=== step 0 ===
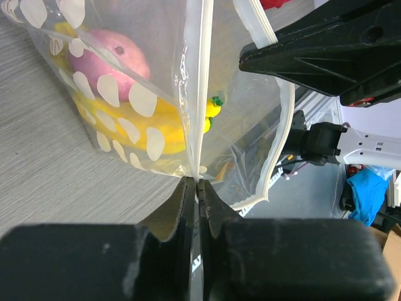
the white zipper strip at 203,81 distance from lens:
14 cm
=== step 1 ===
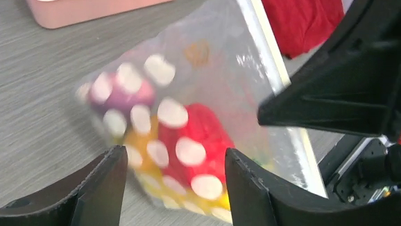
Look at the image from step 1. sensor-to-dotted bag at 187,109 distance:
25 cm
